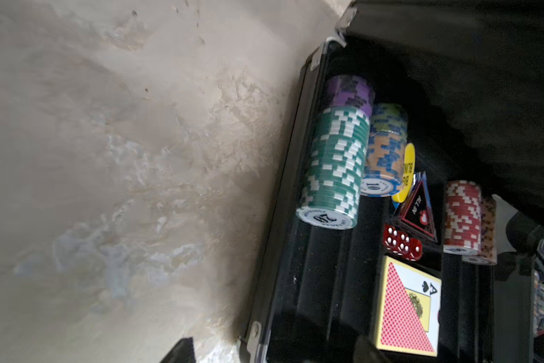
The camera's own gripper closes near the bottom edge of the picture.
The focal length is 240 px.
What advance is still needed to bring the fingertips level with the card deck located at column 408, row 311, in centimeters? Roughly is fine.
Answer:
Approximately 8 cm.
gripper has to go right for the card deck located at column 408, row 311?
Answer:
yes
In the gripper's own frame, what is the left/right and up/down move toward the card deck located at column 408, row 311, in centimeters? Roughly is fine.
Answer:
Right: 11 cm, down: 8 cm.
